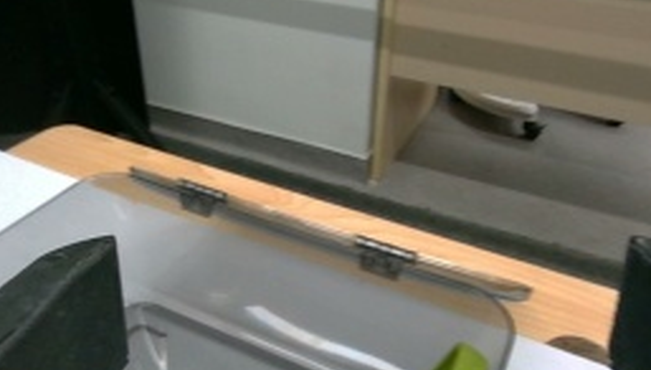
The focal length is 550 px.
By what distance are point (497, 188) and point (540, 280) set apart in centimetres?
122.3

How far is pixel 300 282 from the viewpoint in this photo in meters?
0.37

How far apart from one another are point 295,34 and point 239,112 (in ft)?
1.13

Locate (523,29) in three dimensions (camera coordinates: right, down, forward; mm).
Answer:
(432, -339, 1234)

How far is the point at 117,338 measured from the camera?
8.8 cm

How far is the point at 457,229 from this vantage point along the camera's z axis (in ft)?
4.70

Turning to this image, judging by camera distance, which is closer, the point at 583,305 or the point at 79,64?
the point at 583,305

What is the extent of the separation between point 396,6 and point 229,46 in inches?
19.72

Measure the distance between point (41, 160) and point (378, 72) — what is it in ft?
3.34

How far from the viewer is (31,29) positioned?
57.32 inches

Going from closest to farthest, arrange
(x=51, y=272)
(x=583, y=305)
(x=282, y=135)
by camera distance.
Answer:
1. (x=51, y=272)
2. (x=583, y=305)
3. (x=282, y=135)

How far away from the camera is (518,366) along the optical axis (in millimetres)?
316

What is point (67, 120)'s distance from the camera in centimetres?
147.2

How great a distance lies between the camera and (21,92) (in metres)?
1.52

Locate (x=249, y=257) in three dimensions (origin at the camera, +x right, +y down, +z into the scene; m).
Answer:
(-0.055, 0.053, 0.395)

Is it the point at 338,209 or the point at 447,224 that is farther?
the point at 447,224

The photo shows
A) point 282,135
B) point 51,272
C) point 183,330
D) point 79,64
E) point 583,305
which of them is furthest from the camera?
point 282,135

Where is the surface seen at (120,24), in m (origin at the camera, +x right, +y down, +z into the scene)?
(-0.506, -0.395, 1.375)

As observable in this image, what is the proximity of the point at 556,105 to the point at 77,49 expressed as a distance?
1171mm

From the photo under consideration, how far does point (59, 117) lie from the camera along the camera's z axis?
1.46 meters

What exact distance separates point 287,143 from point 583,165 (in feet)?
2.98

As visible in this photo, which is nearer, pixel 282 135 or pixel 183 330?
pixel 183 330

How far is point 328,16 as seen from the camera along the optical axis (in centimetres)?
140.0
